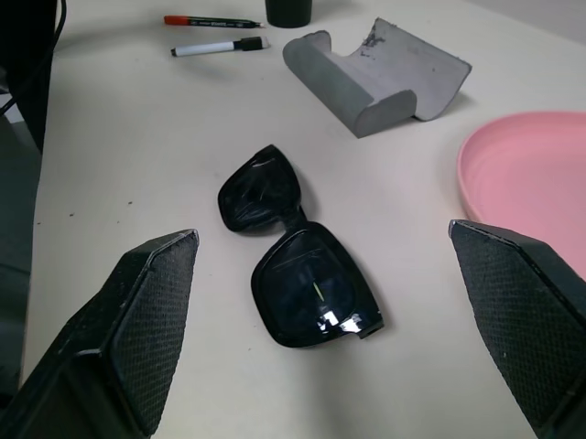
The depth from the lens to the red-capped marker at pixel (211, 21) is 0.470 meters.
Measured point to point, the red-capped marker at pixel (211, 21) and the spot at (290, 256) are 0.410 meters apart.
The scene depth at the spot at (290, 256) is 0.189 meters.
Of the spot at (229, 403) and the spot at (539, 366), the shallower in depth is the spot at (539, 366).
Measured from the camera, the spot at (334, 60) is 0.387 meters away.
